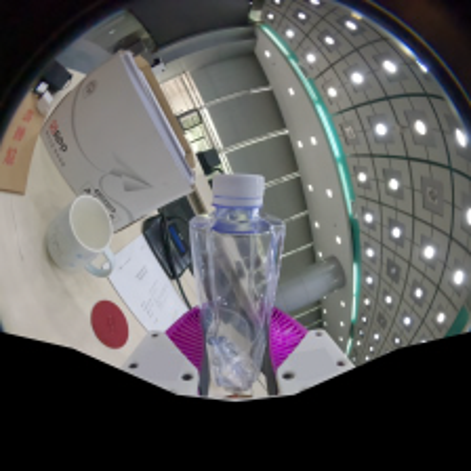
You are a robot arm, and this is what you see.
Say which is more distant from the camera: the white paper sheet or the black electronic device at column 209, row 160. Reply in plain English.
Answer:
the black electronic device
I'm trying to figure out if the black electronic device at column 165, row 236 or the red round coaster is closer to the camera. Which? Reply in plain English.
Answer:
That would be the red round coaster.
